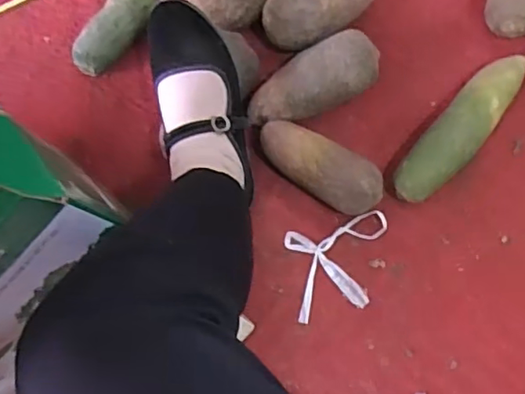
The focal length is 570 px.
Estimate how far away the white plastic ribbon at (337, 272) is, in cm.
68.0
